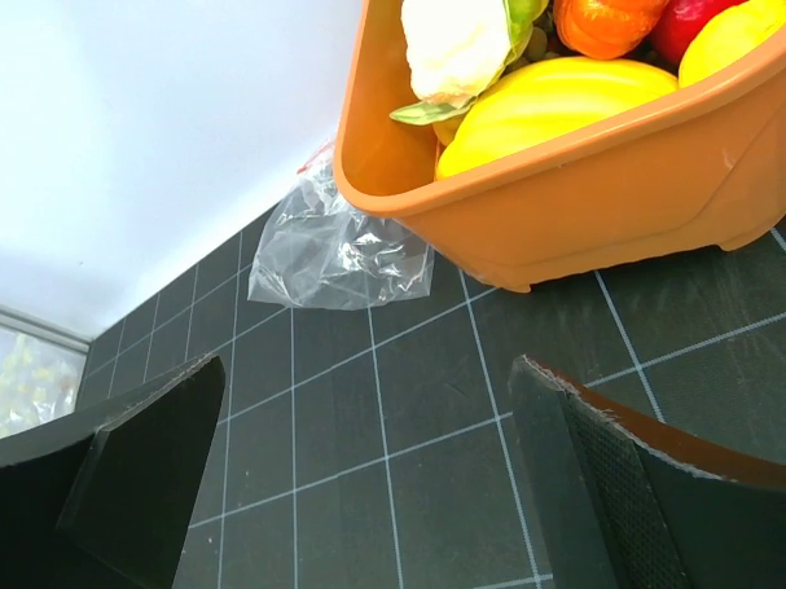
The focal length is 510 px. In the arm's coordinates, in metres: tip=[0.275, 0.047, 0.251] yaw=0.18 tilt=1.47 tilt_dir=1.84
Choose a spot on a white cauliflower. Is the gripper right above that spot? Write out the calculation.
White cauliflower: at (456, 38)
Going straight down, the gripper lands at: (616, 503)
Gap right in the picture ≈ 0.012 m (as if seen from straight overhead; perspective puts the point's pixel left of the landing spot)
Gap up in the picture ≈ 0.258 m
Picture right, in the arm's axes = (cos(yaw), sin(yaw)) = (cos(0.18), sin(0.18)) = (0.984, 0.179)
Picture up, in the arm's axes = (-sin(yaw), cos(yaw)) = (-0.179, 0.984)
Move = gap right × picture right + gap up × picture up = 0.012 × (0.984, 0.179) + 0.258 × (-0.179, 0.984) = (-0.034, 0.256) m
New position = tip + move = (0.275, 0.047) + (-0.034, 0.256) = (0.241, 0.303) m
Distance to move = √((-0.034)² + 0.256²) = 0.258 m
Lined up (within 0.02 m)? 0.258 ≥ 0.02, so no
